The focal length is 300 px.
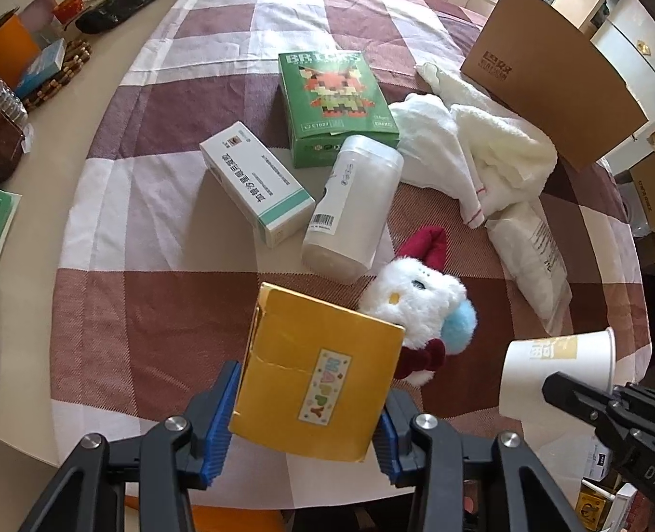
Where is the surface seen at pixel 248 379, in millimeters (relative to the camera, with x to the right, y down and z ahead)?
(-23, 33, 80)

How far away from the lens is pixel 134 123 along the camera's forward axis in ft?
0.719

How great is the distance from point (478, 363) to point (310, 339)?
0.590 ft

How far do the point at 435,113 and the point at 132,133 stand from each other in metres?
0.275

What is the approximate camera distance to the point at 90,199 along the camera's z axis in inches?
7.51

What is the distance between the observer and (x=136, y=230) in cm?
19.1

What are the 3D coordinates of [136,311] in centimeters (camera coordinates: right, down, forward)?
(-13.4, 3.0, 17.5)

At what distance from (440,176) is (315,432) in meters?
0.207

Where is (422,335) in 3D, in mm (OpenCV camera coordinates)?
(53, 37, 155)

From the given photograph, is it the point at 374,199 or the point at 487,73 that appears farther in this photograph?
the point at 487,73

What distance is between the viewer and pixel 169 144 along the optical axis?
0.712ft

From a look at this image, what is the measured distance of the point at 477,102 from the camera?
0.846 ft

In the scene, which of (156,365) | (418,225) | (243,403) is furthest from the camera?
(418,225)

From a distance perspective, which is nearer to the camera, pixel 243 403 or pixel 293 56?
pixel 243 403

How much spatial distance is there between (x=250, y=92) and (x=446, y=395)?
12.38 inches

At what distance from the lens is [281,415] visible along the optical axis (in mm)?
79

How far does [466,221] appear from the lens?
0.225m

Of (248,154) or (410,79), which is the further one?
(410,79)

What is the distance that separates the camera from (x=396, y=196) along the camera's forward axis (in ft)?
0.759

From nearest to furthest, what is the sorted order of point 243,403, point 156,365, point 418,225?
1. point 243,403
2. point 156,365
3. point 418,225

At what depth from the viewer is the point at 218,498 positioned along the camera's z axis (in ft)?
0.475

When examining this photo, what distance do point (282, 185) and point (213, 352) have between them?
11.9cm
